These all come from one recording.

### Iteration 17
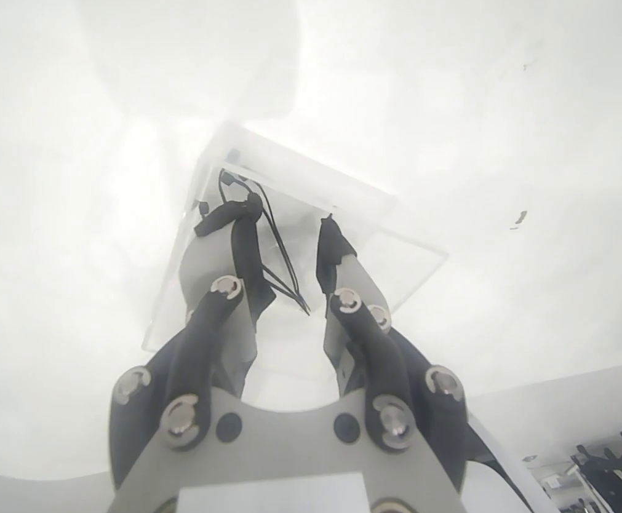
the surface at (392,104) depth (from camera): 10.9 cm
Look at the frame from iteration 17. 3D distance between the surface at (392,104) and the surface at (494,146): 5.5 cm

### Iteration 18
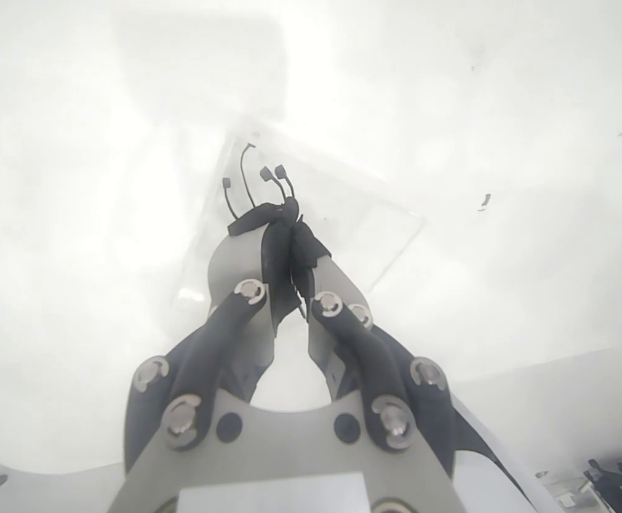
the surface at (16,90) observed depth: 10.5 cm
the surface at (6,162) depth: 12.0 cm

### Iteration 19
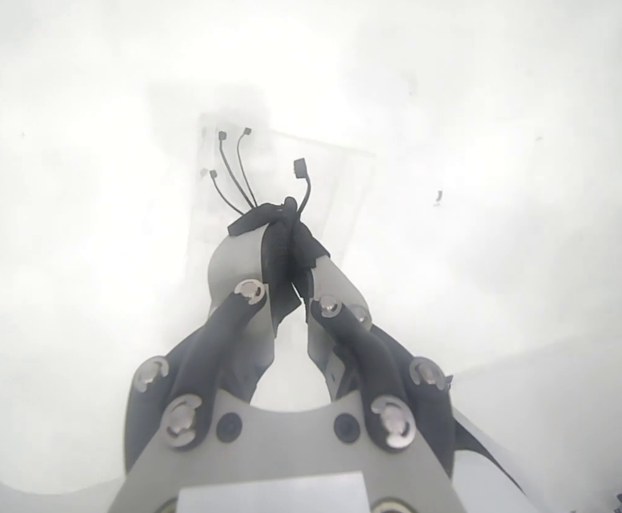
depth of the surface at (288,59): 14.9 cm
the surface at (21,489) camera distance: 29.1 cm
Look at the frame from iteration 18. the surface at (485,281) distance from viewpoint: 21.8 cm
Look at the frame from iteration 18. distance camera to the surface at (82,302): 17.5 cm
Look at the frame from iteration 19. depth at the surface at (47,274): 18.3 cm
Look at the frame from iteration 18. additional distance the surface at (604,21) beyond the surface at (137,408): 5.9 cm
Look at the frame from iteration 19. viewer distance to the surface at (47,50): 12.7 cm
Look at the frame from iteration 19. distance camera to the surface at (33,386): 22.8 cm
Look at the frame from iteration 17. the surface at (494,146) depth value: 12.7 cm
